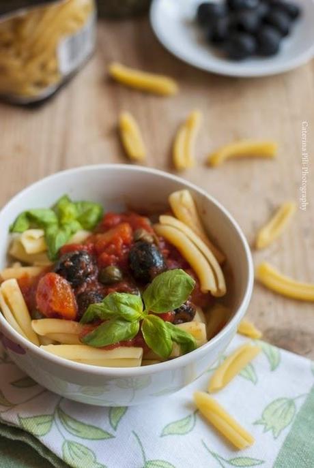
Q: Estimate how far from the lens the black olive at pixel x=76, y=267 is.
A: 19 in
B: 82 in
C: 40 in
A: A
Q: Camera distance of the cooked pasta at pixel x=201, y=248?
A: 14 in
B: 43 in
C: 30 in
D: 20 in
A: D
Q: Who's closer to the camera, the surface at x=164, y=196 or the basil sprig at pixel x=139, y=311?
A: the basil sprig at pixel x=139, y=311
B: the surface at x=164, y=196
A: A
Q: What distance is the chunk of tomato at pixel x=56, y=297 from the camera at?
A: 19 in
B: 39 in
C: 9 in
D: 80 in
A: A
Q: please estimate depth for the surface at x=305, y=205
A: 47 in
B: 7 in
C: 13 in
D: 24 in
A: D
